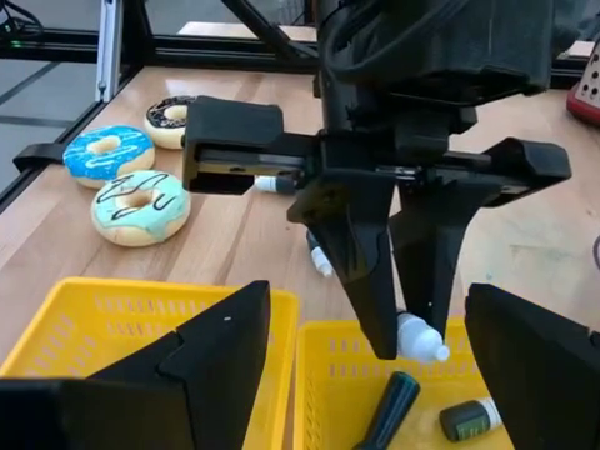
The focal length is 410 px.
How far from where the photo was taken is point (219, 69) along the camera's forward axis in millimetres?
601

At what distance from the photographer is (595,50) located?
0.43 meters

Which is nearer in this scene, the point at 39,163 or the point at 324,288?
the point at 324,288

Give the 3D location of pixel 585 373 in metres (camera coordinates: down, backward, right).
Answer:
(0.023, -0.060, 0.045)

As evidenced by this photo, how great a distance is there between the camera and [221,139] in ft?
0.46

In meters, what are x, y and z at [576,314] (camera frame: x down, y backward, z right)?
(0.067, -0.288, 0.208)

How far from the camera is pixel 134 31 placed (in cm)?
58.1

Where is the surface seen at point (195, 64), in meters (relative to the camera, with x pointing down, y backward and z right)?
(-0.235, -0.604, -0.152)

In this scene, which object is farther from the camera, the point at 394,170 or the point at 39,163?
the point at 39,163

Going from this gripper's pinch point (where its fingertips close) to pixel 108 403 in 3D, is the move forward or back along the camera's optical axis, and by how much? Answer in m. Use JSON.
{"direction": "back", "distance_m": 0.065}

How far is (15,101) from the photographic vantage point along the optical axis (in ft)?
7.52

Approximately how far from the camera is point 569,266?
1.050 ft

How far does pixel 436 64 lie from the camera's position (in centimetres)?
12.4

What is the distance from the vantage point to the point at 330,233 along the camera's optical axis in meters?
0.18

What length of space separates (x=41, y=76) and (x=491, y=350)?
9.944ft

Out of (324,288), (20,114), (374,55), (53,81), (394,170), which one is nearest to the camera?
(374,55)

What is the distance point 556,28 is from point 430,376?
0.20 m

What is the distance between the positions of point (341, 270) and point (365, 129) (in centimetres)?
6.0

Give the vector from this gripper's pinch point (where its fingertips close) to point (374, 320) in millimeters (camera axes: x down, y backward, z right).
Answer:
(19, -53, 12)

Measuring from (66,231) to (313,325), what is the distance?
0.865 ft

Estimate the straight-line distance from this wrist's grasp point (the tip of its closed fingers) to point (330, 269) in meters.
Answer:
0.21

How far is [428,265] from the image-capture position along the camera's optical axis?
0.17m

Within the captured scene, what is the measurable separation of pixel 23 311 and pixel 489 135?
1.588ft

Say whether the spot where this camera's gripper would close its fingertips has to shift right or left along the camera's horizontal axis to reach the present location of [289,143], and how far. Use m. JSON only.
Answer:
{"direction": "left", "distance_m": 0.022}

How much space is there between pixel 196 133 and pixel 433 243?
0.10 meters

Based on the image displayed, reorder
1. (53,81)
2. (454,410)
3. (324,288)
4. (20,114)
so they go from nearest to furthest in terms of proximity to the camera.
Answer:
(454,410)
(324,288)
(20,114)
(53,81)
